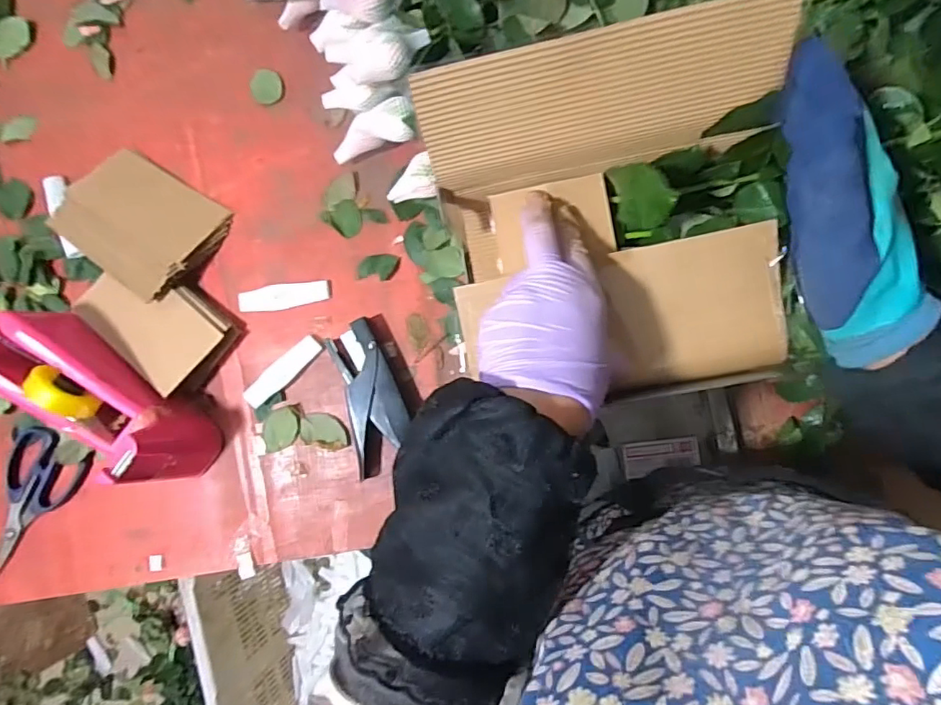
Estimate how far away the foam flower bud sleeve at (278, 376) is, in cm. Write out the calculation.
Edges: (246, 402), (319, 340)
Physical span ≈ 9.6 cm
Span in pixels = √((319 − 246)² + (402 − 340)²) = 96 px
Focal length ≈ 540 px
Distance from the camera = focal length × physical span / span in pixels = 540 × 9.6 / 96 = 54.0 cm
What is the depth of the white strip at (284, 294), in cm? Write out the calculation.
Edges: (237, 301), (331, 291)
Physical span ≈ 9.5 cm
Span in pixels = √((331 − 237)² + (301 − 291)²) = 95 px
Distance from the camera = focal length × physical span / span in pixels = 540 × 9.5 / 95 = 54.0 cm
